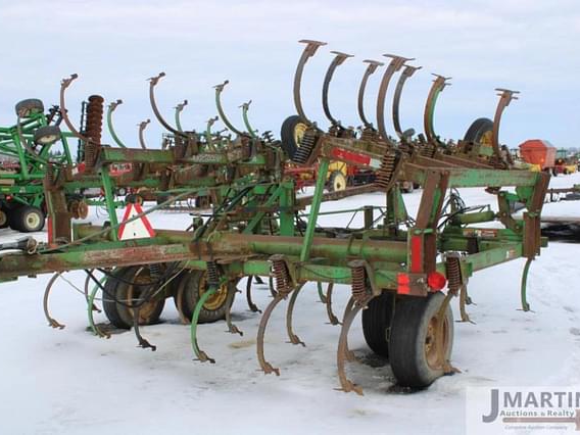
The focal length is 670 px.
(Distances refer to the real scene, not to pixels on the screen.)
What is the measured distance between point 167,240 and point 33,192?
11090 mm

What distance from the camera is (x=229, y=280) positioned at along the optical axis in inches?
217

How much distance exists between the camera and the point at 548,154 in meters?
33.4

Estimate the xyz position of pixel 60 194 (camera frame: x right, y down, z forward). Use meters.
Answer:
(-2.24, -0.22, 6.49)

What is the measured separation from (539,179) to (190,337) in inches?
139

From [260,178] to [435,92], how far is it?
2323mm

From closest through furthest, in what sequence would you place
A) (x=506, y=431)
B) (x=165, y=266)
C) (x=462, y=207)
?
(x=506, y=431) → (x=165, y=266) → (x=462, y=207)

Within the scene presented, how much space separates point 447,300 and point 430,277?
1.68 feet

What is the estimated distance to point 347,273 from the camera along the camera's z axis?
15.2ft

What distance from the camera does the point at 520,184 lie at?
581cm

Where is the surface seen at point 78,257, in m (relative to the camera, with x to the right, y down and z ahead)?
(-1.34, 0.26, 4.21)

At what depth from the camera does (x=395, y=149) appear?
4.62m

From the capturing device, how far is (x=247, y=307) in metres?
7.56

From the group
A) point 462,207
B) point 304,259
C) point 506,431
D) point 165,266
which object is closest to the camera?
point 506,431

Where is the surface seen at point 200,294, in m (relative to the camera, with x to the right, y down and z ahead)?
(-0.88, 0.76, 6.59)

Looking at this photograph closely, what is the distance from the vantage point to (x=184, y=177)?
23.6 ft

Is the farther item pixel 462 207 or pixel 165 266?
pixel 462 207

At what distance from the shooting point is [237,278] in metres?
5.60

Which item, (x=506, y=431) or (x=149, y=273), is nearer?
(x=506, y=431)

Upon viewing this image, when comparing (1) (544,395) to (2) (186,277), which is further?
(2) (186,277)

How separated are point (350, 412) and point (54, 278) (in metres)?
3.31

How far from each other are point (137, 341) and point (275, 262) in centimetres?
197

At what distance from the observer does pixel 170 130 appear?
659 cm
